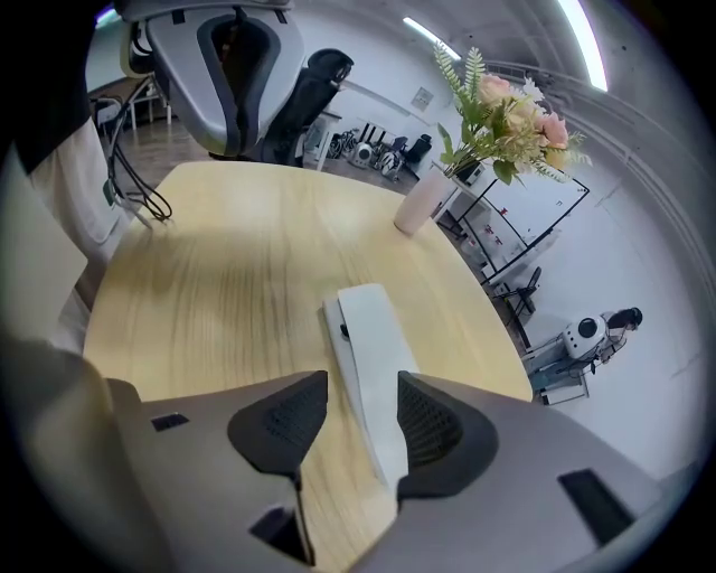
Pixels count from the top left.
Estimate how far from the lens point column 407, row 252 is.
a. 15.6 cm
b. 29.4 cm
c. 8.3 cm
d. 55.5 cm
b
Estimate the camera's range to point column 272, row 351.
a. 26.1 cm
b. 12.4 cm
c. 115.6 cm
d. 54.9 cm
b
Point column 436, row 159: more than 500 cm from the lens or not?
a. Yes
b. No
b
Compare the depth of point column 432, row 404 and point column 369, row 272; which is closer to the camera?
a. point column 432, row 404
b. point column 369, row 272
a
